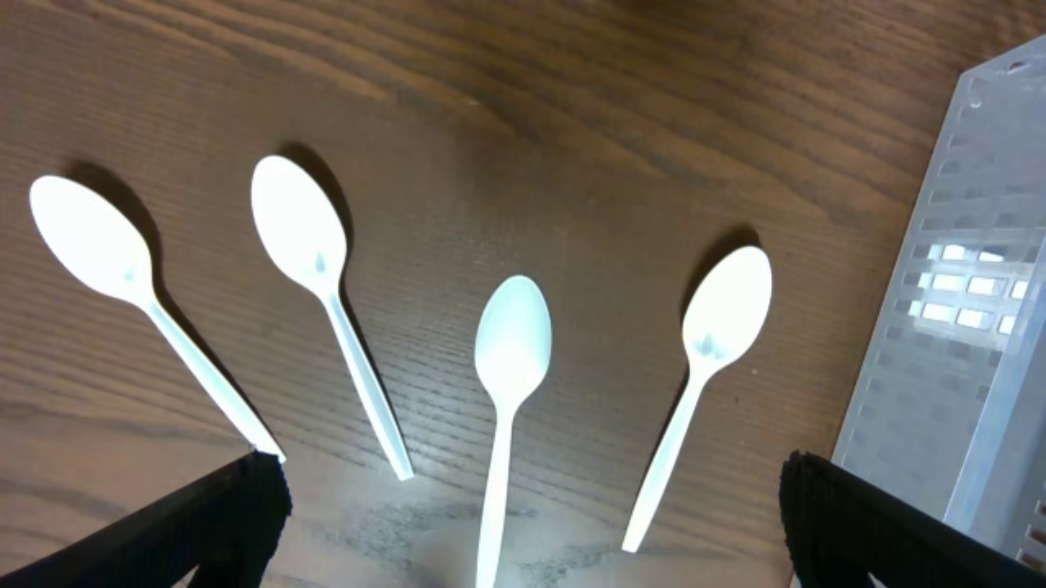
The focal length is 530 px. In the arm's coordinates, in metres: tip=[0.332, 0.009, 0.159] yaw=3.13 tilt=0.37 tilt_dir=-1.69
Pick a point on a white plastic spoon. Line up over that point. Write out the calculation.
White plastic spoon: at (514, 337)
Going straight down, the gripper lands at: (509, 335)
Gap right in the image: about 0.003 m
Gap up in the image: about -0.001 m
Image right, in the arm's axes = (cos(yaw), sin(yaw)) = (cos(3.13), sin(3.13)) = (-1.000, 0.012)
Image up, in the arm's axes = (-sin(yaw), cos(yaw)) = (-0.012, -1.000)
Move = gap right * image right + gap up * image up = 0.003 * (-1.000, 0.012) + (-0.001) * (-0.012, -1.000) = (-0.003, 0.001) m
Goal = tip + move = (0.332, 0.009) + (-0.003, 0.001) = (0.329, 0.010) m
Length of the move = sqrt((-0.003)^2 + 0.001^2) = 0.003 m
Lined up already (within 0.02 m)? 0.003 < 0.02, so yes
